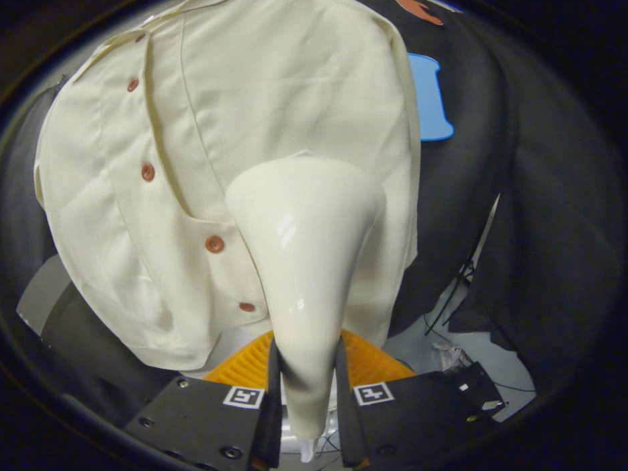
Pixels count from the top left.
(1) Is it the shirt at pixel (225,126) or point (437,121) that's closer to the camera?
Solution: the shirt at pixel (225,126)
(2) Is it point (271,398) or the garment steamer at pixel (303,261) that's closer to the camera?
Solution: point (271,398)
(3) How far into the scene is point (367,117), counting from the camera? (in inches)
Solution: about 4.9 inches
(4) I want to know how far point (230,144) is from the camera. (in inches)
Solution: about 4.9 inches
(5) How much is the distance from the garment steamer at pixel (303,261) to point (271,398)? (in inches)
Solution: about 3.1 inches
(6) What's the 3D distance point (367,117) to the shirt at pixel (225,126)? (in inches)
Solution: about 3.7 inches
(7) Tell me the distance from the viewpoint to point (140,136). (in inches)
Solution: about 4.0 inches
